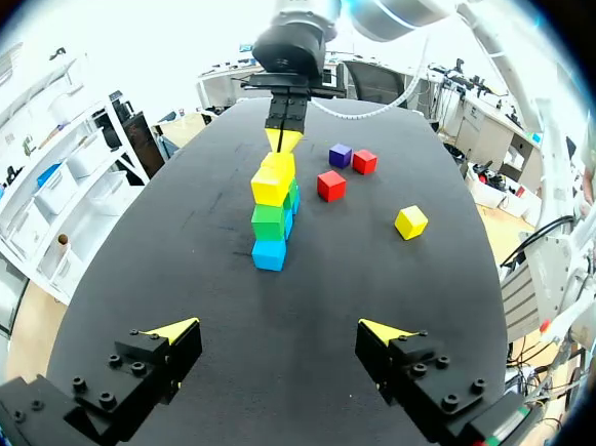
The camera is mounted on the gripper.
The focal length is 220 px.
Which is nearest the camera out of the yellow cube at pixel <409, 223> and the purple cube at pixel <340, 152>? Tell me briefly.
Answer: The yellow cube.
Estimate the blue cube at pixel <269, 253>'s real width, not how big it looks in the image. Roughly is fine. Tell me briefly.
Answer: roughly 3 centimeters
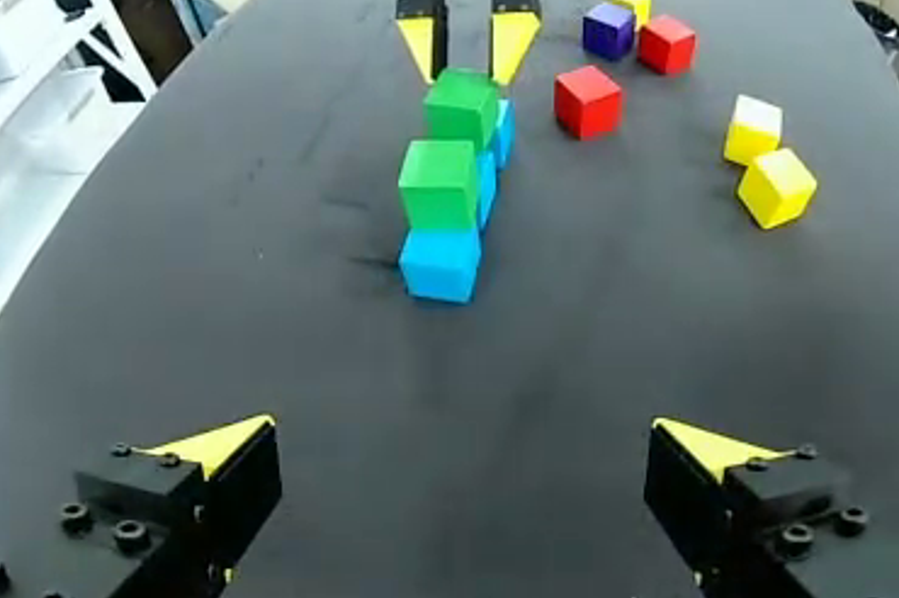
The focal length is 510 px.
Which is nearest the camera out of the purple cube at pixel <608, 23> and the yellow cube at pixel <781, 185>? Tell me briefly.
Answer: The yellow cube.
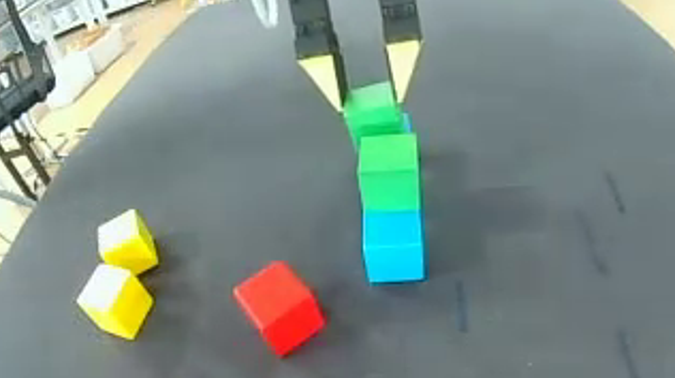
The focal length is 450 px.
Which is nearest the camera out of the red cube at pixel <276, 302> and the end yellow cube at pixel <124, 238>? Tell me briefly.
Answer: The red cube.
